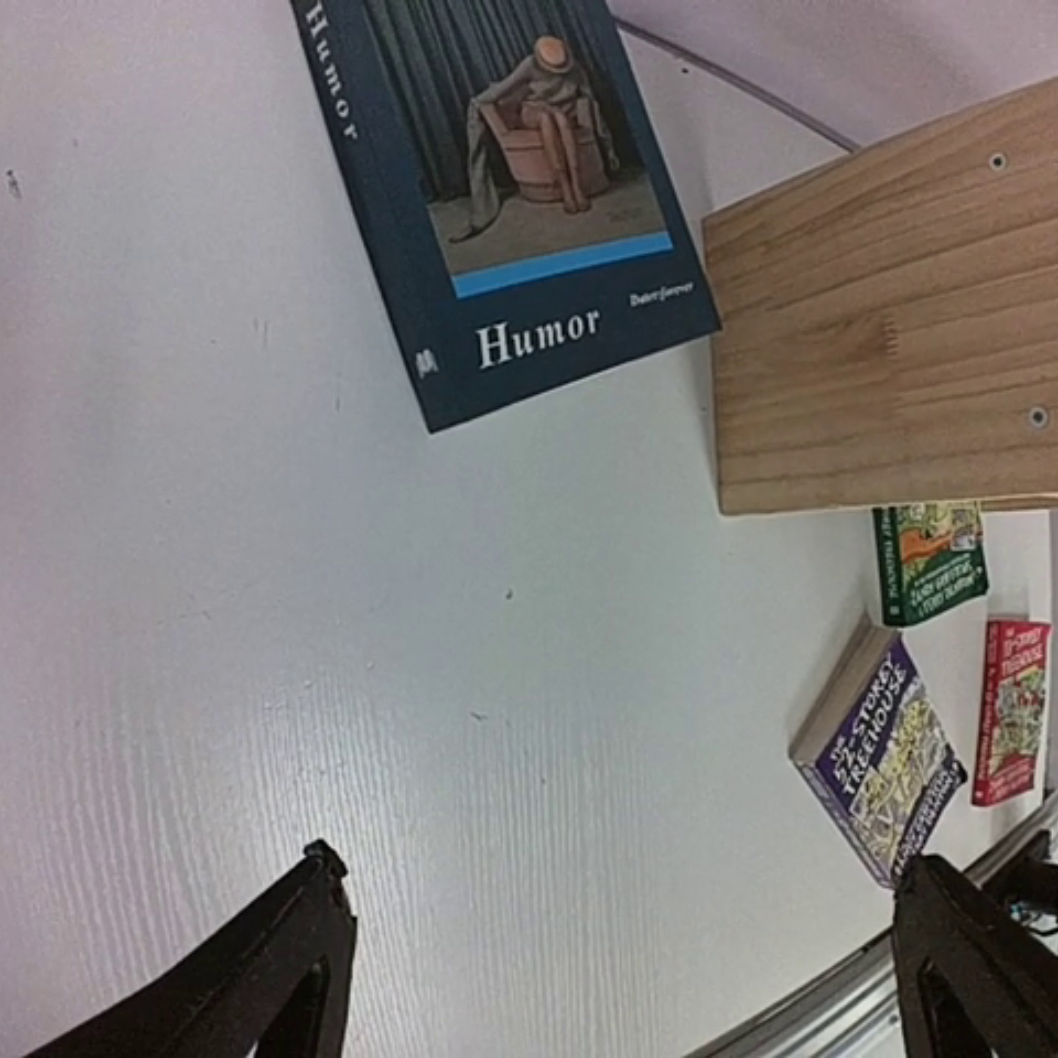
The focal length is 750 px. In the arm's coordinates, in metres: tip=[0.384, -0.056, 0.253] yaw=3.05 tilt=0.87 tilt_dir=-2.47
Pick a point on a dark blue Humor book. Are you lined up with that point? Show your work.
Dark blue Humor book: pixel (510, 192)
Where the gripper would land if lowered straight down: (242, 695)
Gap right in the picture ≈ 0.096 m
Gap up in the picture ≈ 0.233 m
Picture right, in the arm's axes = (cos(yaw), sin(yaw)) = (cos(3.05), sin(3.05)) = (-0.996, 0.091)
Picture up, in the arm's axes = (-sin(yaw), cos(yaw)) = (-0.091, -0.996)
Move = gap right × picture right + gap up × picture up = 0.096 × (-0.996, 0.091) + 0.233 × (-0.091, -0.996) = (-0.117, -0.223) m
New position = tip + move = (0.384, -0.056) + (-0.117, -0.223) = (0.267, -0.279) m
Distance to move = √((-0.117)² + (-0.223)²) = 0.252 m
Lined up (within 0.02 m)? 0.252 ≥ 0.02, so no
